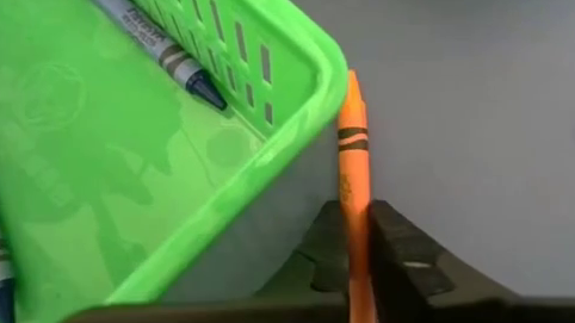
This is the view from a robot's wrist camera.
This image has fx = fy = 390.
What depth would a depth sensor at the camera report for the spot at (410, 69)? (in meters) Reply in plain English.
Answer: 0.107 m from the camera.
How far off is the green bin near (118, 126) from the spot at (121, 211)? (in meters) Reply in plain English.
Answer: They're about 0.023 m apart.
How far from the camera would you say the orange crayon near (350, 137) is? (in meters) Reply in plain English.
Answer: It's 0.102 m away.
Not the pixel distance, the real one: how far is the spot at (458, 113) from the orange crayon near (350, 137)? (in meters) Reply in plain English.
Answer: Roughly 0.031 m.
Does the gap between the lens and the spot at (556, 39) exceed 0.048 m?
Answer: yes
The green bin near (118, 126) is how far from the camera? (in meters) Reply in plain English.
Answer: Around 0.109 m.
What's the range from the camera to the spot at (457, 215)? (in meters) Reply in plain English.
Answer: It's roughly 0.099 m from the lens.
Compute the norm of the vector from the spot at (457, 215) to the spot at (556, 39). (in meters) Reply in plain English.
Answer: Around 0.059 m.
